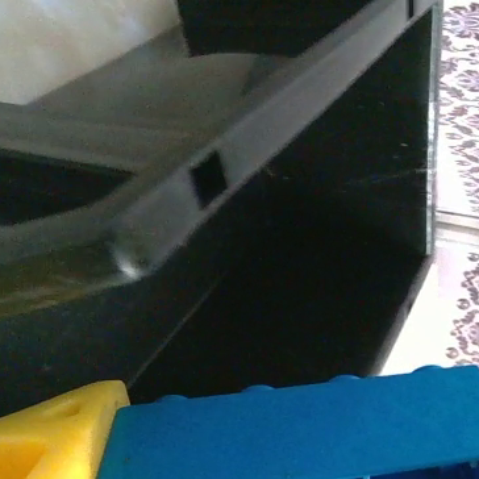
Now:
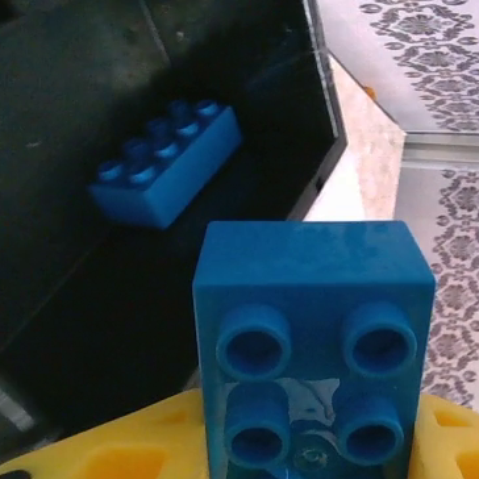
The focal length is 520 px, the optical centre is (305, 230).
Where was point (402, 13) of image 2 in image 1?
[472, 110]
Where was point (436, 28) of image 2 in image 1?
out of view
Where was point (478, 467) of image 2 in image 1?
on the gripper
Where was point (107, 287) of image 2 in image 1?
hidden
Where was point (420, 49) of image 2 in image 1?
out of view
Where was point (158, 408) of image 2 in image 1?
on the gripper
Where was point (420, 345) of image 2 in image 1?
on the gripper
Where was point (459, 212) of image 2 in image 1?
out of view
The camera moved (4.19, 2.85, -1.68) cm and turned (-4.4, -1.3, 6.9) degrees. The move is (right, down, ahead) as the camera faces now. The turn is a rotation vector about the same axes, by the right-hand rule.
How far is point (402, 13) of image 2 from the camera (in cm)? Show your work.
Same point in image 1: (472, 110)
Lens distortion: small
With the camera's turn undone = (472, 110) rotated by (4.4, 1.3, -6.9) degrees = (470, 45)
Parallax in x = 470 - 402 = 68 px
Pixels from centre = 470 - 305 = 165 px
Depth = (focal length * move right - pixels from centre * move ahead) / parallax = (520 * 4.19 - 165 * (-1.68)) / 68 = (2178.8 - (-277.2)) / 68 = 2456 / 68 = 36.1 cm
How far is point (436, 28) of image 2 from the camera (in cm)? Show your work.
Same point in image 1: out of view, so can't triangulate
Depth by eye ≈ 36.7 cm
